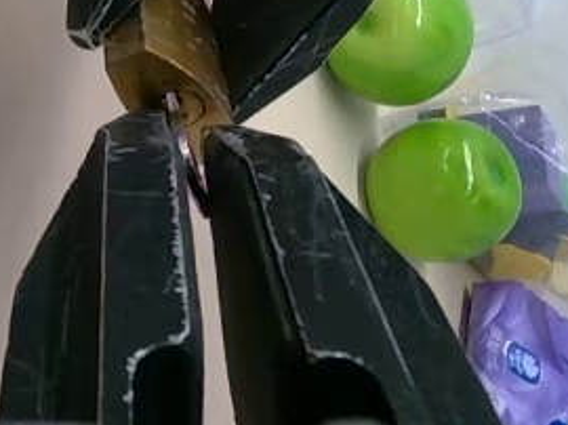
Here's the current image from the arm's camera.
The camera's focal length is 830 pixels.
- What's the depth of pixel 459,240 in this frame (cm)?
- 42 cm.
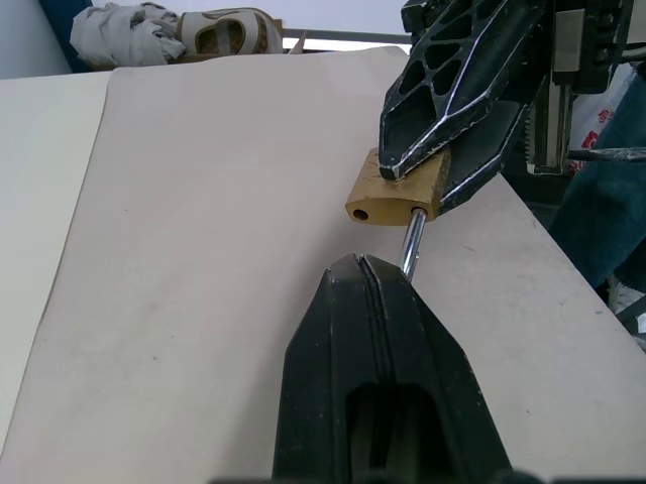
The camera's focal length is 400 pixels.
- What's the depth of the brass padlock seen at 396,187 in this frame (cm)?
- 10 cm.
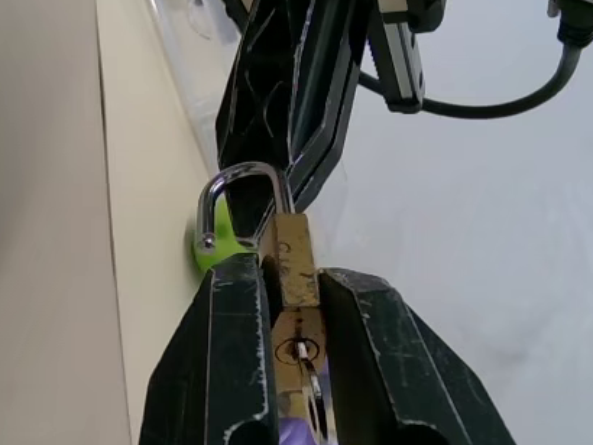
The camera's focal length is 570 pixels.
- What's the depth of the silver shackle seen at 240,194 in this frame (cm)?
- 13 cm.
